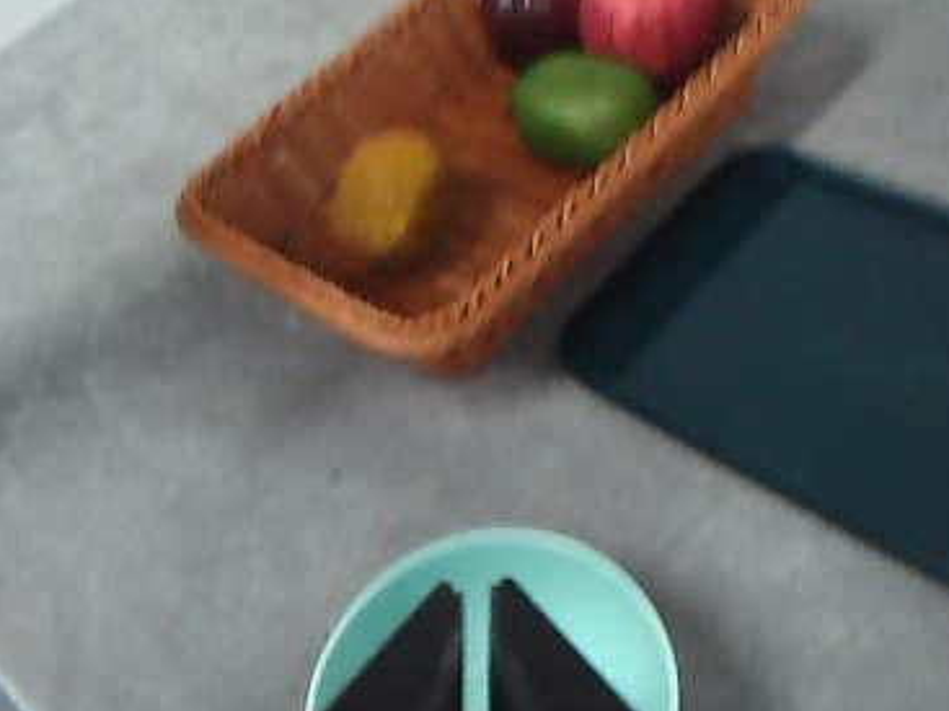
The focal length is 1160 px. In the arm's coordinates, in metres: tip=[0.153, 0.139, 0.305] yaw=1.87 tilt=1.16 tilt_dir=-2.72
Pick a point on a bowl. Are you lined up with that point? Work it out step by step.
Bowl: at (627, 642)
Where the gripper would land, going straight down: below the image
Offset right in the image ≈ -0.014 m
Offset up in the image ≈ 0.136 m
Image right, in the arm's axes = (cos(yaw), sin(yaw)) = (cos(1.87), sin(1.87)) = (-0.295, 0.956)
Image up, in the arm's axes = (-sin(yaw), cos(yaw)) = (-0.956, -0.295)
Move = offset right × image right + offset up × image up = -0.014 × (-0.295, 0.956) + 0.136 × (-0.956, -0.295) = (-0.126, -0.054) m
Goal = tip + move = (0.153, 0.139) + (-0.126, -0.054) = (0.027, 0.085) m
Length of the move = √((-0.126)² + (-0.054)²) = 0.137 m
Lined up (within 0.02 m)? 0.137 ≥ 0.02, so no
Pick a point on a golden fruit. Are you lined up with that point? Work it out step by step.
Golden fruit: at (386, 195)
Where the gripper would land, going straight down: below the image
Offset right in the image ≈ -0.098 m
Offset up in the image ≈ 0.356 m
Image right, in the arm's axes = (cos(yaw), sin(yaw)) = (cos(1.87), sin(1.87)) = (-0.295, 0.956)
Image up, in the arm's axes = (-sin(yaw), cos(yaw)) = (-0.956, -0.295)
Move = offset right × image right + offset up × image up = -0.098 × (-0.295, 0.956) + 0.356 × (-0.956, -0.295) = (-0.311, -0.199) m
Goal = tip + move = (0.153, 0.139) + (-0.311, -0.199) = (-0.158, -0.060) m
Length of the move = √((-0.311)² + (-0.199)²) = 0.369 m
Lined up (within 0.02 m)? 0.369 ≥ 0.02, so no
